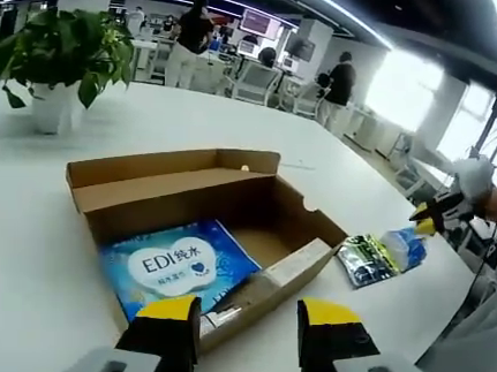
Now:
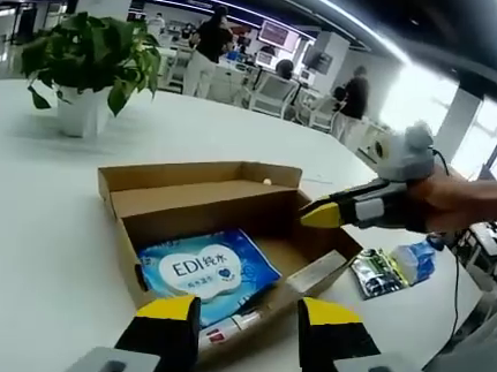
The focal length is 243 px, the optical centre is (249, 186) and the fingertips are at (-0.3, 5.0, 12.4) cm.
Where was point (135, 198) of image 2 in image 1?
[102, 192]
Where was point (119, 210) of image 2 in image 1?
[82, 205]
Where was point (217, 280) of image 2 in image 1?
[190, 275]
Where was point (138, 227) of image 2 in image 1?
[107, 222]
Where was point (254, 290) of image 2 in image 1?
[231, 285]
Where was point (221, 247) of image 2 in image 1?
[195, 239]
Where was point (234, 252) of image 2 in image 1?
[209, 245]
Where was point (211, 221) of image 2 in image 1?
[184, 213]
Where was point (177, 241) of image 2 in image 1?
[147, 235]
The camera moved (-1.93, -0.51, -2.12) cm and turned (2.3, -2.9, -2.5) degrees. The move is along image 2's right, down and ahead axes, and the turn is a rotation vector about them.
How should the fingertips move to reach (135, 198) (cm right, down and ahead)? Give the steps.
Same point in image 1: (102, 192)
Lens distortion: too large to triangulate
Depth ≈ 30.3 cm
Right of the camera ≈ -15.5 cm
Down from the camera ≈ 1.7 cm
Offset = (right, down, depth) − fingertips = (-15.5, 1.7, 30.3) − (-0.3, 5.0, 12.4) = (-15.2, -3.3, 17.9) cm
Between the fingers? no
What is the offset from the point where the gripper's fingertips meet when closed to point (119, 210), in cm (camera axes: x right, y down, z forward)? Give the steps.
Same point in image 1: (82, 205)
Lens distortion: too large to triangulate
Depth ≈ 24.7 cm
Right of the camera ≈ -14.8 cm
Down from the camera ≈ 2.7 cm
Offset = (right, down, depth) − fingertips = (-14.8, 2.7, 24.7) − (-0.3, 5.0, 12.4) = (-14.5, -2.3, 12.3) cm
Between the fingers? no
